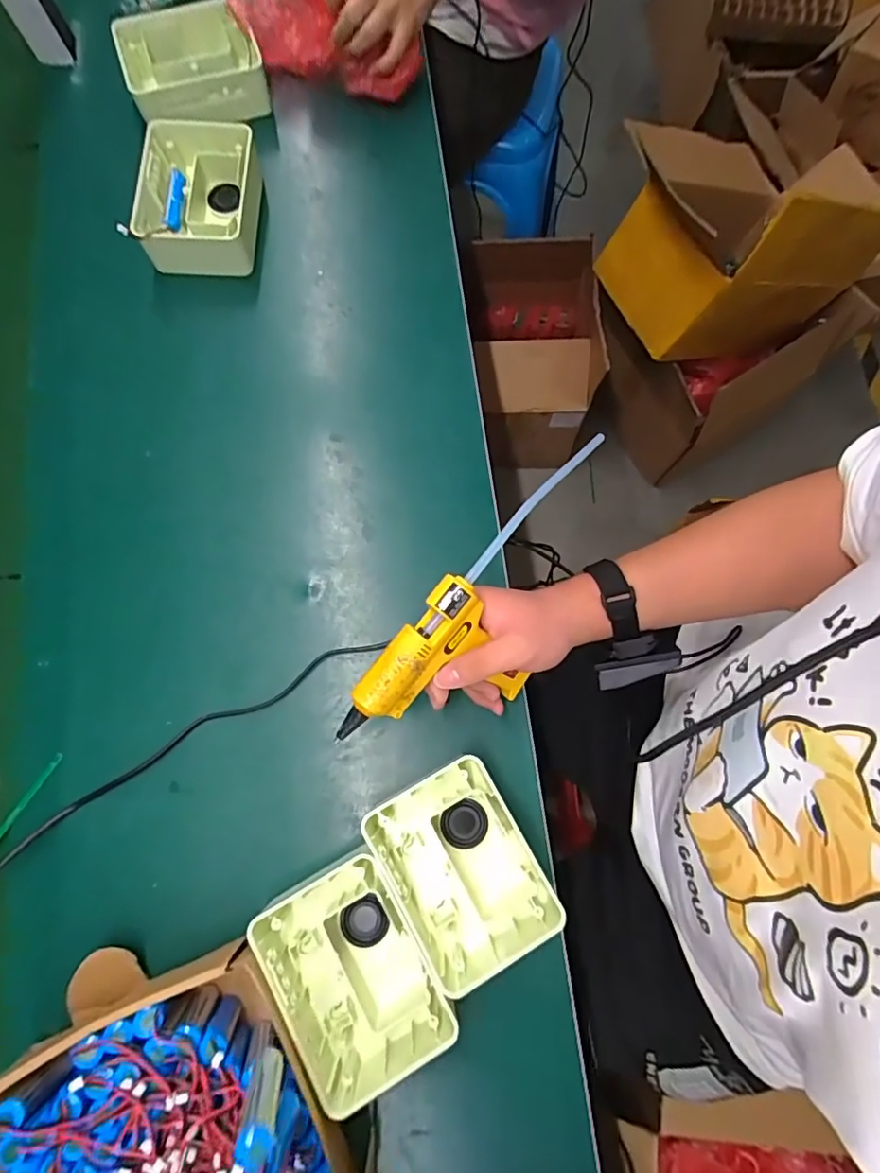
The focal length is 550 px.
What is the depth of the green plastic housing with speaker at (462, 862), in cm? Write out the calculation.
Edges: (412, 785), (514, 964)
Real span ≈ 16.2 cm
Apparent span = sqrt((514 - 412)^2 + (964 - 785)^2) = 206 px
Distance = focal length * real span / apparent span = 550 * 16.2 / 206 = 43.3 cm
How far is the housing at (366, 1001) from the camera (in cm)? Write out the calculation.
Edges: (297, 885), (401, 1082)
Real span ≈ 16.7 cm
Apparent span = sqrt((401 - 297)^2 + (1082 - 885)^2) = 223 px
Distance = focal length * real span / apparent span = 550 * 16.7 / 223 = 41.2 cm
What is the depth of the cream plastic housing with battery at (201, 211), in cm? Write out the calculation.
Edges: (194, 120), (194, 275)
Real span ≈ 16.2 cm
Apparent span = 275 - 120 = 155 px
Distance = focal length * real span / apparent span = 550 * 16.2 / 155 = 57.5 cm
